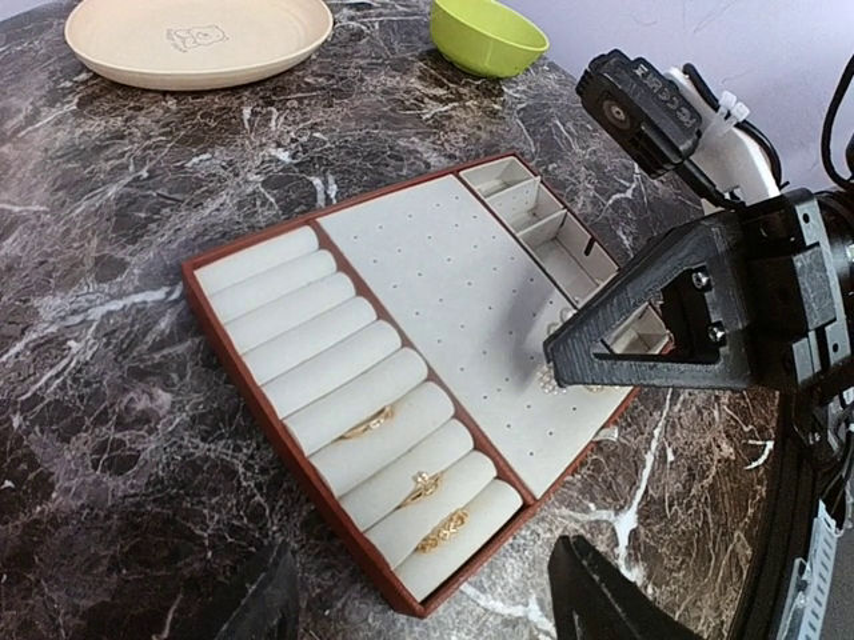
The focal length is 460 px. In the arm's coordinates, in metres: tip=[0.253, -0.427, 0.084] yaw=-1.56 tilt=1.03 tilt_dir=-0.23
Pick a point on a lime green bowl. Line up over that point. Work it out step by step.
Lime green bowl: pixel (490, 40)
Going straight down, the gripper lands at: (369, 569)
Gap right in the image ≈ 0.069 m
Gap up in the image ≈ 0.349 m
Image right, in the arm's axes = (cos(yaw), sin(yaw)) = (cos(-1.56), sin(-1.56)) = (0.011, -1.000)
Image up, in the arm's axes = (-sin(yaw), cos(yaw)) = (1.000, 0.011)
Move = gap right · image right + gap up · image up = 0.069 · (0.011, -1.000) + 0.349 · (1.000, 0.011) = (0.350, -0.065) m
Goal = tip + move = (0.253, -0.427) + (0.350, -0.065) = (0.603, -0.492) m
Distance to move = √(0.350² + (-0.065)²) = 0.356 m
Lined up to begin with (within 0.02 m)? 0.356 ≥ 0.02, so no
